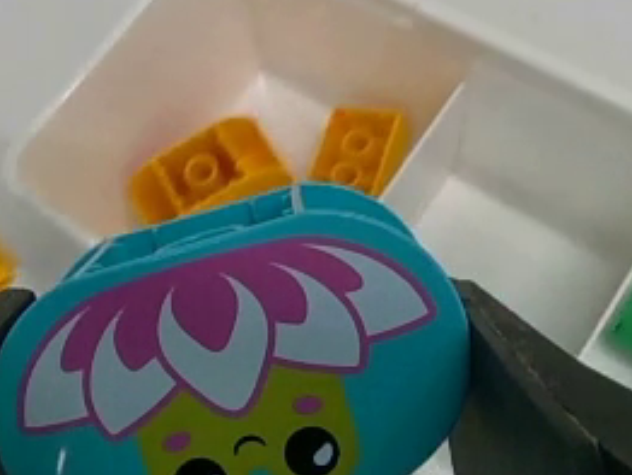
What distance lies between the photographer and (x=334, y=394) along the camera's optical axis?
11.8 centimetres

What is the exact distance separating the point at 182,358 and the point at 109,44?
0.867 feet

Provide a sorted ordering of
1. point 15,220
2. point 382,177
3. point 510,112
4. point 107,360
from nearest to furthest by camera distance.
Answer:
1. point 107,360
2. point 510,112
3. point 382,177
4. point 15,220

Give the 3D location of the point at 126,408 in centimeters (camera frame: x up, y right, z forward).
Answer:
(-2.1, -2.3, 11.6)

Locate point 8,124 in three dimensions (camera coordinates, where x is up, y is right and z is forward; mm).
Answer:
(56, -151, 458)

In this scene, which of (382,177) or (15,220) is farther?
(15,220)

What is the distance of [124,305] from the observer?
11.6cm

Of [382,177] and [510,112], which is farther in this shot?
[382,177]

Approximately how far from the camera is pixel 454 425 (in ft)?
0.45

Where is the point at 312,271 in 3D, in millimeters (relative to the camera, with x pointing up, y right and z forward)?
(-4, -1, 116)

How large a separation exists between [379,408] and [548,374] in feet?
0.08

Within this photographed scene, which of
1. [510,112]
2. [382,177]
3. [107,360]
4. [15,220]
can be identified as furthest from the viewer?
[15,220]

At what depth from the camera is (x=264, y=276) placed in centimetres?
11.6

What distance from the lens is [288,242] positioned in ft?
0.38

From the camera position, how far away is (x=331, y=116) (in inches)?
16.11

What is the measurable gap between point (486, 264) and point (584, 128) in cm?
8.0

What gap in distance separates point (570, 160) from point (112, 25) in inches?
9.52

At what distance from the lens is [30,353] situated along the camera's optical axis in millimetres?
116

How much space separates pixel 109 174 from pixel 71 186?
23 mm

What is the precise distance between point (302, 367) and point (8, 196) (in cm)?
35.8

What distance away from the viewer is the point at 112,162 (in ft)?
1.27

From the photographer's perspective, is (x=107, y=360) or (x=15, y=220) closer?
(x=107, y=360)

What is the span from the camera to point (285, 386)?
117mm
